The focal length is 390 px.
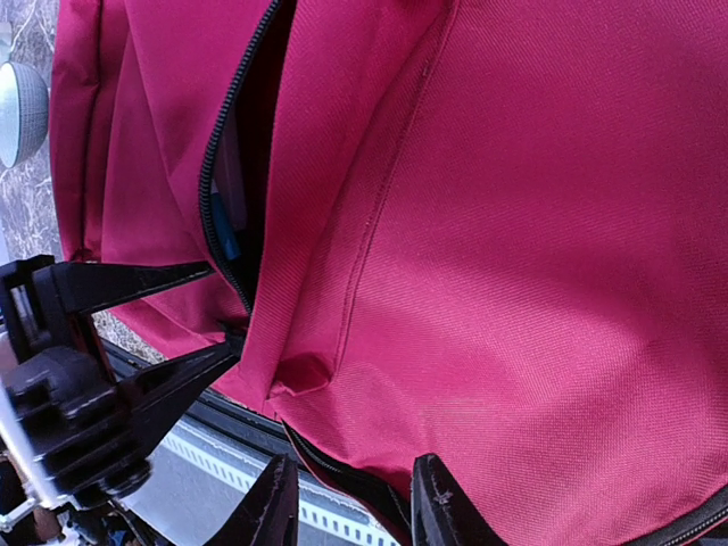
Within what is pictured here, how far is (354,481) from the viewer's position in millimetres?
196

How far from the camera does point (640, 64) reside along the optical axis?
3.29 inches

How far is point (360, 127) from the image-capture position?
0.394 feet

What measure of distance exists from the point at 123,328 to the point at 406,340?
32.0cm

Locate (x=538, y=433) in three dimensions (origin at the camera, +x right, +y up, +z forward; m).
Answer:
(0.076, -0.066, 0.139)

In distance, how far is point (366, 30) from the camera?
94 millimetres

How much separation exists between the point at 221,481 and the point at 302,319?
297 mm

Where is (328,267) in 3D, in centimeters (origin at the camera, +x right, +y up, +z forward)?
(-1.1, 0.3, 16.8)

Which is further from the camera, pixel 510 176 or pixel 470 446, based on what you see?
pixel 470 446

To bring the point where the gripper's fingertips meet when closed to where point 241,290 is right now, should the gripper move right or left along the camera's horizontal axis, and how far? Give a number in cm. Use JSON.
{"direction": "left", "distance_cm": 4.5}

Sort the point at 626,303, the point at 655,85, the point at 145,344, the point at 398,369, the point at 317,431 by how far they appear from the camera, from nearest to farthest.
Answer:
1. the point at 655,85
2. the point at 626,303
3. the point at 398,369
4. the point at 317,431
5. the point at 145,344

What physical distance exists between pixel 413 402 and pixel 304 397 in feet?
0.202

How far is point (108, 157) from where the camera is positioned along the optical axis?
214 mm

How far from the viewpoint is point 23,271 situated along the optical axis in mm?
114

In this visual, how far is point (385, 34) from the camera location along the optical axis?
0.100m

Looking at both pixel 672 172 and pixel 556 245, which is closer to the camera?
pixel 672 172

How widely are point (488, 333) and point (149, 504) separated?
0.688 m

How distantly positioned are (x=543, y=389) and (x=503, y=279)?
1.90 inches

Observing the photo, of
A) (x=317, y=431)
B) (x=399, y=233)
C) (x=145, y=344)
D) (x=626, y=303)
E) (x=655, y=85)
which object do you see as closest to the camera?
(x=655, y=85)

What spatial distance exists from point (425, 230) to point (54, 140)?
10.04 inches

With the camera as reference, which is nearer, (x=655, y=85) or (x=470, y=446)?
(x=655, y=85)

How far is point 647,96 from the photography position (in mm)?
87

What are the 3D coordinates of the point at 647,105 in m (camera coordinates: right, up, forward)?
(0.090, 0.052, 0.088)

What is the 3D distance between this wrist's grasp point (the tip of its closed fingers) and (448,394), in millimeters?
85

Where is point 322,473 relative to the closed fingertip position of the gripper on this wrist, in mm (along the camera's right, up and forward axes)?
(-18, -60, 104)

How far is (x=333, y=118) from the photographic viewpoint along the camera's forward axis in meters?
0.107

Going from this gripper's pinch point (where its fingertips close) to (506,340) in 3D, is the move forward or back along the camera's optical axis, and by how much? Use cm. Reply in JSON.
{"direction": "forward", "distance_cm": 4.9}
